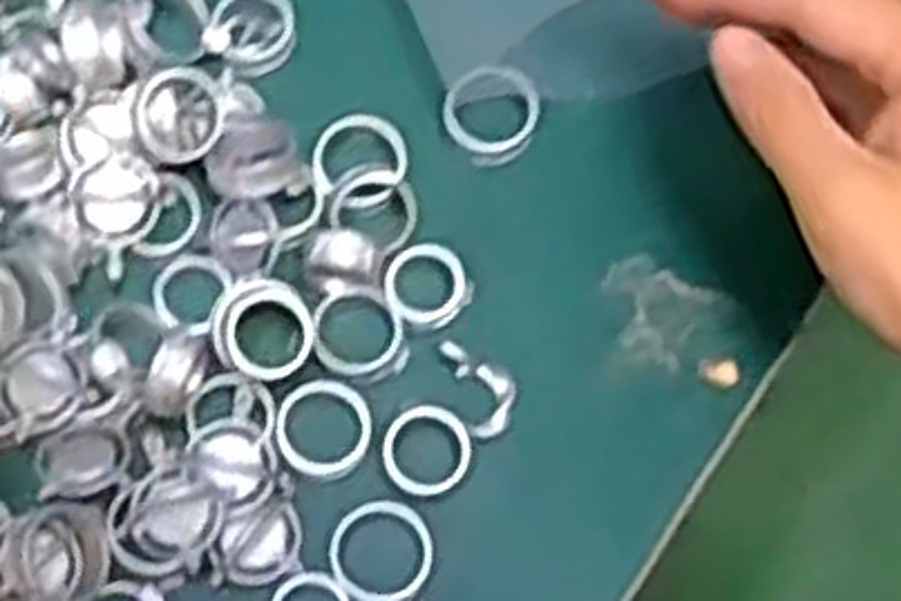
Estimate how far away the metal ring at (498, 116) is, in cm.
43.0
